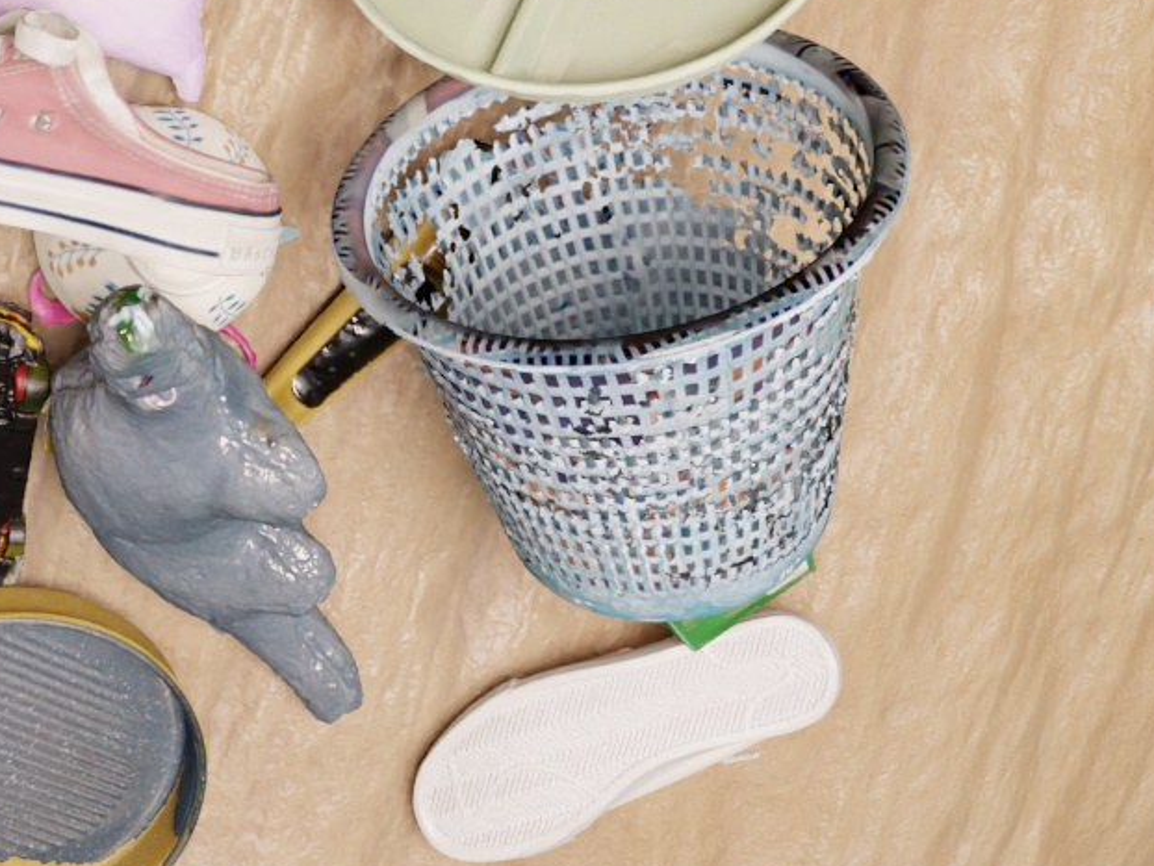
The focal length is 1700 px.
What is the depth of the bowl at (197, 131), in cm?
76.9
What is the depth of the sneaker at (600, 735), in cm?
92.1
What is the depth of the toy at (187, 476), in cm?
76.1
